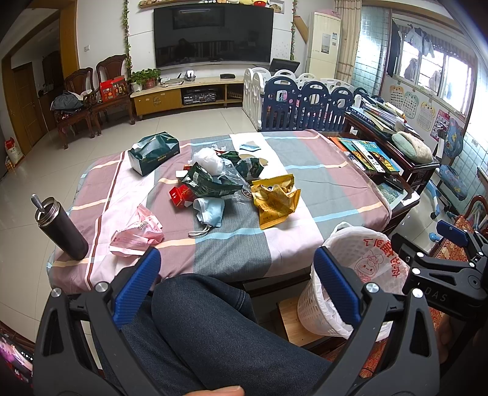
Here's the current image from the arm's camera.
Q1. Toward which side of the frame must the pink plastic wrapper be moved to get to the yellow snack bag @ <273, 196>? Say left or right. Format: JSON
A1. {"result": "right"}

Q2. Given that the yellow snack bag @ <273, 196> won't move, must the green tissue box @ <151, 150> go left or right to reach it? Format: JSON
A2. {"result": "right"}

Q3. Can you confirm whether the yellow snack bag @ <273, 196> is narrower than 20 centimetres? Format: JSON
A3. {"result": true}

